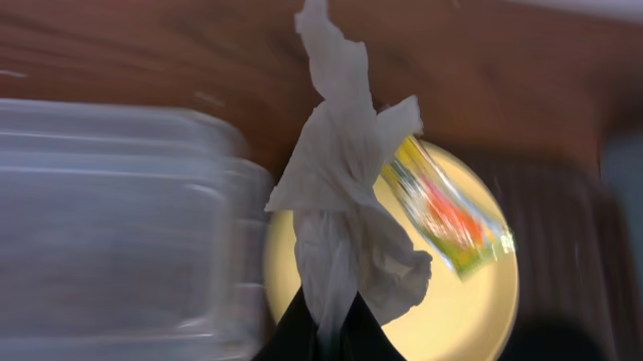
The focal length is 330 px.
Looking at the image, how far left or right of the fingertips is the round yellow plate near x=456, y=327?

Right: 10.2 cm

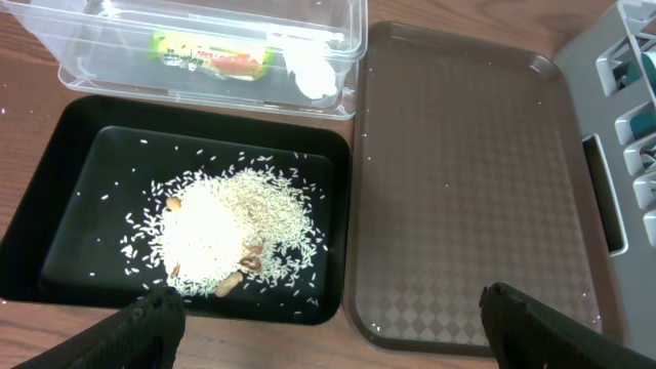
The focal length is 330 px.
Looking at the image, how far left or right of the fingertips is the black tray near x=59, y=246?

Left: 24.1 cm

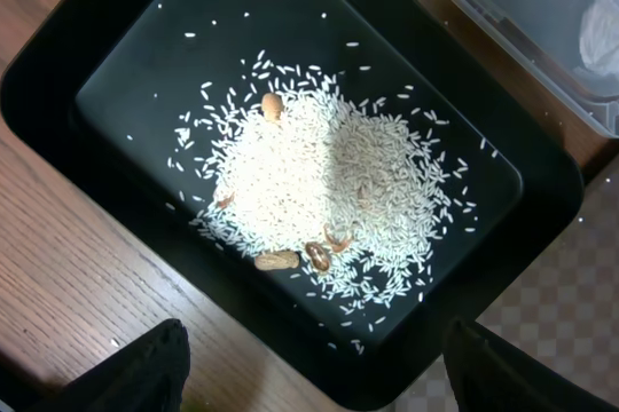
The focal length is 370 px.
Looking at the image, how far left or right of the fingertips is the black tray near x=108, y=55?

Left: 12.2 cm

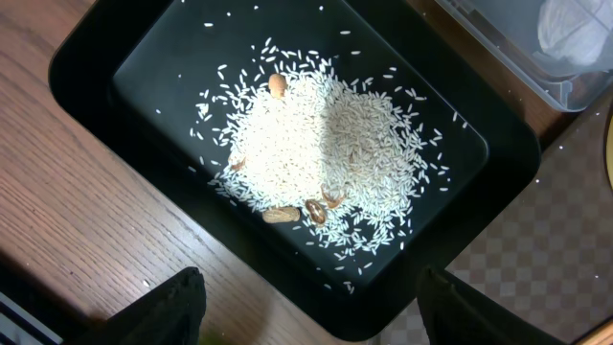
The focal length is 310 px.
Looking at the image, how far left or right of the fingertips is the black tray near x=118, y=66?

Left: 13.6 cm

